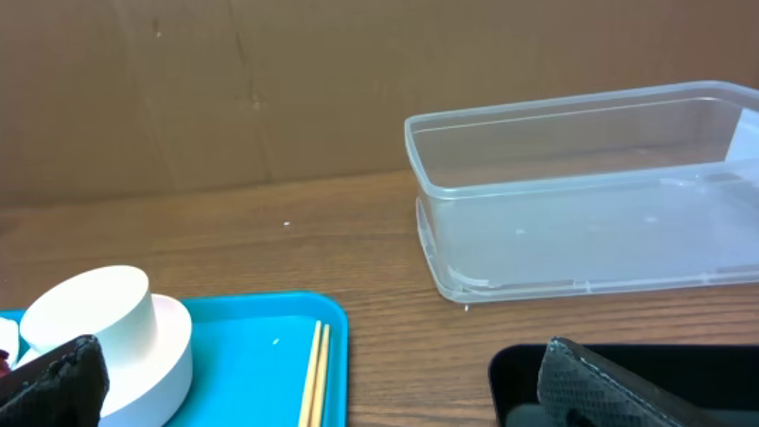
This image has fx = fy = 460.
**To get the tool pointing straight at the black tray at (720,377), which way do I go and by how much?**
right by 21.8 cm; down by 12.3 cm

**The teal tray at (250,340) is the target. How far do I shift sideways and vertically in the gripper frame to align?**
left by 5.7 cm; down by 18.7 cm

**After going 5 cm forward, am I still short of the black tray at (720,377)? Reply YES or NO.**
YES

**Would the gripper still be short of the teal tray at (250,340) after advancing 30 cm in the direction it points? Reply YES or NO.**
NO

